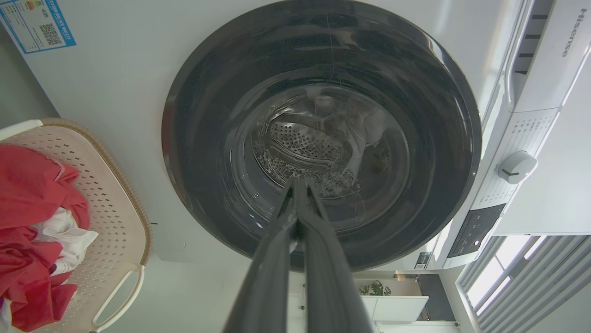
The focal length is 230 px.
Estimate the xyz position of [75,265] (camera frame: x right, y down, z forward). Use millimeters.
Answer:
(-374, 149, 361)

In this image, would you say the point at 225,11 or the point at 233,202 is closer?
the point at 225,11

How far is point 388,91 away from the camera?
29.1cm

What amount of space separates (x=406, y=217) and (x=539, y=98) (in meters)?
0.264

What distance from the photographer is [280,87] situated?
13.00 inches

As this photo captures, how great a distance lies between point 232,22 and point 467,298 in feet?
11.958

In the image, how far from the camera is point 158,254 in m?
0.615

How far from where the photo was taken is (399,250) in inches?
17.01

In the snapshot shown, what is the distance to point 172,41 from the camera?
0.984 ft

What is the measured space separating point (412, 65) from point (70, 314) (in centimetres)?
60.7

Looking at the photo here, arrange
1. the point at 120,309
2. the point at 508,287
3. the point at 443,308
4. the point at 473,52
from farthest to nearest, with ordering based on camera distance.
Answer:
1. the point at 443,308
2. the point at 508,287
3. the point at 120,309
4. the point at 473,52

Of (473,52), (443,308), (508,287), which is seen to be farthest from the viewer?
(443,308)

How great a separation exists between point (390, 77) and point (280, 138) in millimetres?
204

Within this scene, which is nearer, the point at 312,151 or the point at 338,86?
the point at 338,86

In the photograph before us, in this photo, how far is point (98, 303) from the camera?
1.165 ft

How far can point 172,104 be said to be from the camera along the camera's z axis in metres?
0.321

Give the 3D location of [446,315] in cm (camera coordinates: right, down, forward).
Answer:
(196.0, 181.3, 287.2)

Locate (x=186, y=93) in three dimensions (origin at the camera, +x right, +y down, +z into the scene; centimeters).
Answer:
(-15.5, -11.9, 31.5)

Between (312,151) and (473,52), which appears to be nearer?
(473,52)

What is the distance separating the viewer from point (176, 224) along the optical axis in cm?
51.8

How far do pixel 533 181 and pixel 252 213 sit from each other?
1.814 ft

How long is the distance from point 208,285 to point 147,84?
959mm

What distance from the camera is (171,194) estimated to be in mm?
461
